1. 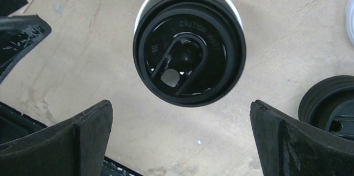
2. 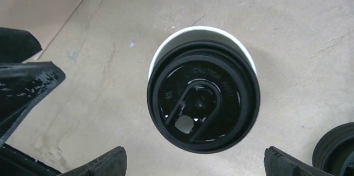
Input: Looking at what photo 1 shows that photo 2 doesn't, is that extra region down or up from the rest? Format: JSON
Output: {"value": "down"}
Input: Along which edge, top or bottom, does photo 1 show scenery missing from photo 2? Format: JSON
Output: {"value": "bottom"}
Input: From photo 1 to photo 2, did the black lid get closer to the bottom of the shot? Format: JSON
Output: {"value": "yes"}
